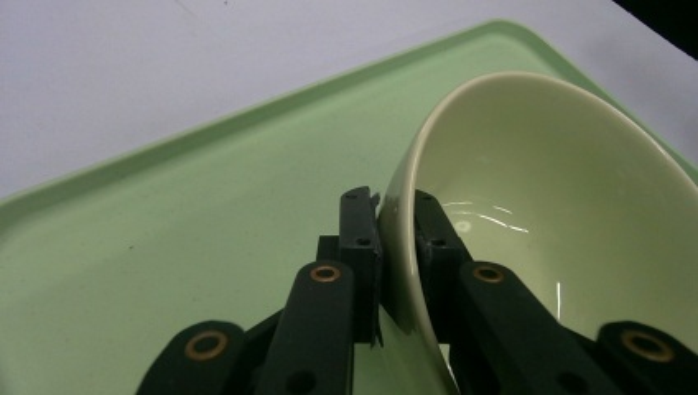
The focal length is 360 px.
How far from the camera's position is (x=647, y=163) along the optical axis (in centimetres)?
10.7

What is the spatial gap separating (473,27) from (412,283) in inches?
10.26

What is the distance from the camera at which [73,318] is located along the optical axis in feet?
0.407

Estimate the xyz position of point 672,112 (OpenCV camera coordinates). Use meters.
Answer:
(0.279, -0.072, 0.304)

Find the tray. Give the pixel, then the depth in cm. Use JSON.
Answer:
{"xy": [204, 223], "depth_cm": 15.3}

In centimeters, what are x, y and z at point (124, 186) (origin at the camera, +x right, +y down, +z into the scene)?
(-9.5, -0.4, 15.1)

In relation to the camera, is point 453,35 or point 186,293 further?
point 453,35

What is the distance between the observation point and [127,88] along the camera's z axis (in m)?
0.178

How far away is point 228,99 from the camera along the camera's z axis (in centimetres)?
19.0

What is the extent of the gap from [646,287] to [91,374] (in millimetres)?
185

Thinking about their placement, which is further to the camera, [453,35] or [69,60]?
[453,35]

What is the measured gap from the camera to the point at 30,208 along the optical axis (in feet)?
0.437

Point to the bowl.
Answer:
(527,204)

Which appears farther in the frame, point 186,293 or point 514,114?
point 186,293

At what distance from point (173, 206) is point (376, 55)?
16.4 centimetres

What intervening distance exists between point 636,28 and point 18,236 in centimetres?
53.1

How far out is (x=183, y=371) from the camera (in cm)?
5.0

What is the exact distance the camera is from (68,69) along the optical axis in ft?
0.573

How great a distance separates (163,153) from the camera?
0.157 metres
